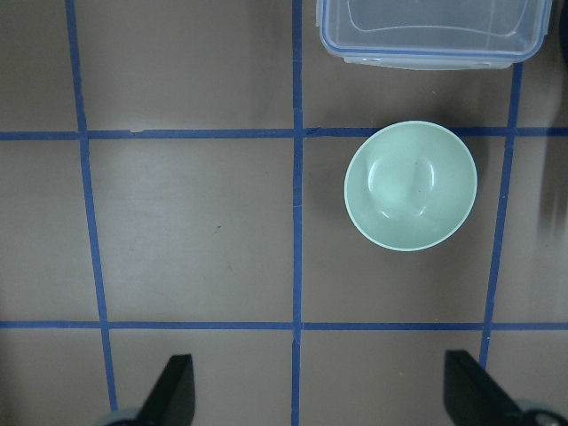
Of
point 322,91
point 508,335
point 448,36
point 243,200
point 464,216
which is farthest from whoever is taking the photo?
point 508,335

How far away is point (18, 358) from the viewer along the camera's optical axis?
540mm

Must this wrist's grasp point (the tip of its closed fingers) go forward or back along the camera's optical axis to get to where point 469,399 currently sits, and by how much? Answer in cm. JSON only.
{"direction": "back", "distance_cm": 3.5}

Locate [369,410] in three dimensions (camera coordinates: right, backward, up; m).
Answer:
(0.111, -0.546, -0.262)

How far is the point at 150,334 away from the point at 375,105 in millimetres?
394

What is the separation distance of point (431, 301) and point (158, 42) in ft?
1.437

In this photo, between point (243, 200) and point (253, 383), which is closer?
point (243, 200)

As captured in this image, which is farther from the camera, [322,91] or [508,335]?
[508,335]

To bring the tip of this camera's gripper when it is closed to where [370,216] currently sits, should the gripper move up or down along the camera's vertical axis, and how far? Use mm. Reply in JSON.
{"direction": "up", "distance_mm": 54}

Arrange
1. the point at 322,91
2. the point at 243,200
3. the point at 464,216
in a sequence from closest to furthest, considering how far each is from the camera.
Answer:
the point at 464,216, the point at 322,91, the point at 243,200

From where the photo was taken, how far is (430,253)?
49.6cm

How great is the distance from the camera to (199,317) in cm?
52.1

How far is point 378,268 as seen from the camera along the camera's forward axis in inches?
19.75

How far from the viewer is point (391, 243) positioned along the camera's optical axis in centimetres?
44.2

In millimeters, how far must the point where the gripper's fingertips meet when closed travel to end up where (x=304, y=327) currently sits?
371

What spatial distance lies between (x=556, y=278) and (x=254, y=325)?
0.374 meters

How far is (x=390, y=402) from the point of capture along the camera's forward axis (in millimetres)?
543

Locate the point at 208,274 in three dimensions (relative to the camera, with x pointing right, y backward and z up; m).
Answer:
(-0.096, -0.508, -0.076)

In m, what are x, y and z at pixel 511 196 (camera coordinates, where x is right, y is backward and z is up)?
(0.261, -0.477, 0.019)

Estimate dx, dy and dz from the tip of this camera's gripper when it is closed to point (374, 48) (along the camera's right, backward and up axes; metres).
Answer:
(0.067, -0.209, 0.205)

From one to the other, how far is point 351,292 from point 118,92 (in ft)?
1.171

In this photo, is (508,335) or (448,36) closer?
(448,36)

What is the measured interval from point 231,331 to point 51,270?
236 mm

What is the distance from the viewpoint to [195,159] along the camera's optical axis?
0.475 m

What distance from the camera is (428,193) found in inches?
18.51

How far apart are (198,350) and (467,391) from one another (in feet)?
1.494

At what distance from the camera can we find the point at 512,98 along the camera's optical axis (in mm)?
453
